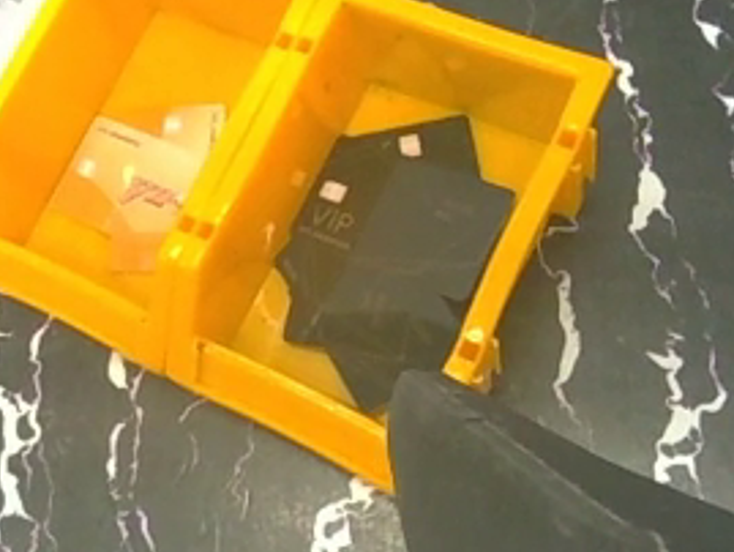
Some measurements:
Along the viewing direction, how far away is the surface at [653, 389] (meters)? 0.517 m
Estimate the real-world distance between the surface at [326, 159] and the surface at [435, 53]. (in meters) 0.076 m
Estimate how far from the lens the surface at [432, 348] is. (in meters) 0.522 m
What's the camera depth reading for the surface at [135, 329] (meters)? 0.510 m
How far does the surface at [326, 159] lie from the point of view of this shot (meters)? 0.556 m
How much distance separates the camera from the surface at [298, 271] (meters)? 0.544 m
